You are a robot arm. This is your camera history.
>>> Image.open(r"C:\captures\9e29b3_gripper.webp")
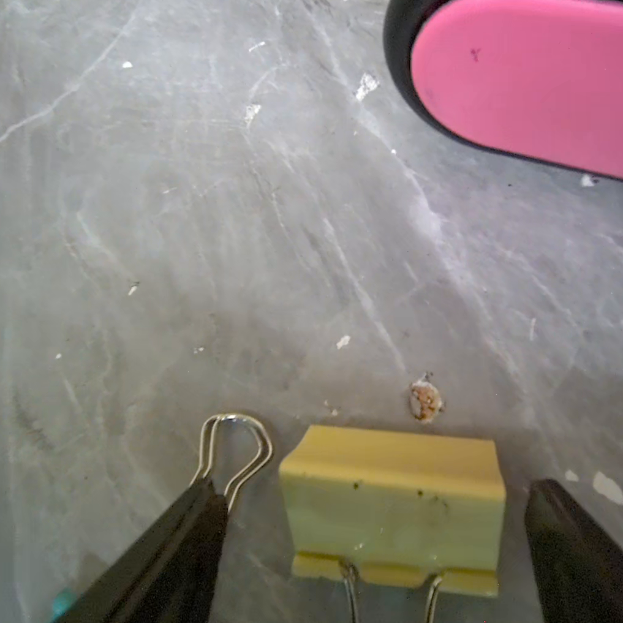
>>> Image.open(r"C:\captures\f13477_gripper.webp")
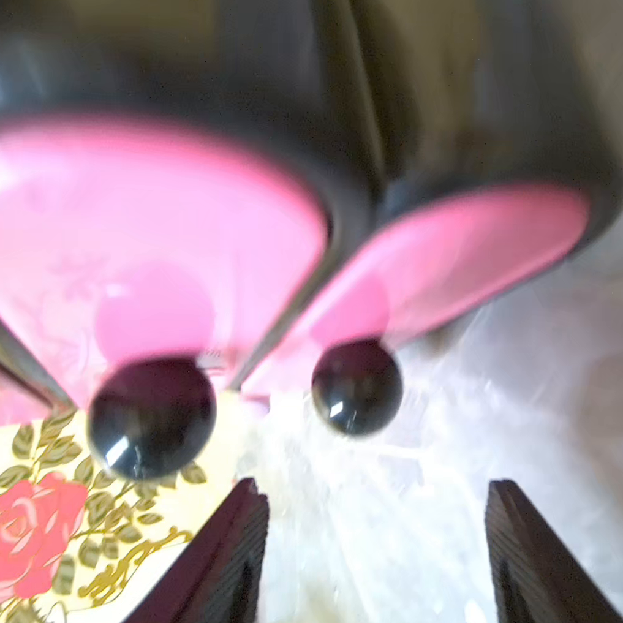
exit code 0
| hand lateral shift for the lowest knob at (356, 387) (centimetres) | 0.4 to the left |
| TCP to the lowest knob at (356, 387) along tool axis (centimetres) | 3.7 |
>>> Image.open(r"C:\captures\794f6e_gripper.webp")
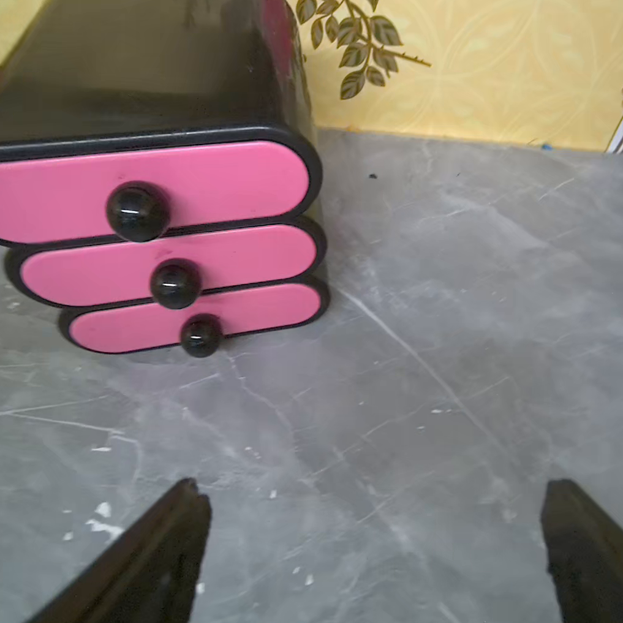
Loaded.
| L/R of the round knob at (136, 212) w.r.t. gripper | left |
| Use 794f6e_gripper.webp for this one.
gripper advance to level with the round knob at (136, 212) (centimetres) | 13.8 |
